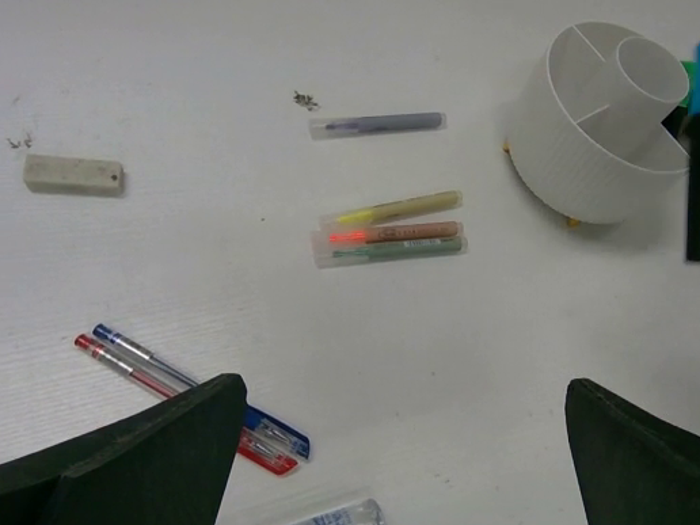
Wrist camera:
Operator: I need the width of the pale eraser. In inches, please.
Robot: Roughly 0.9 in.
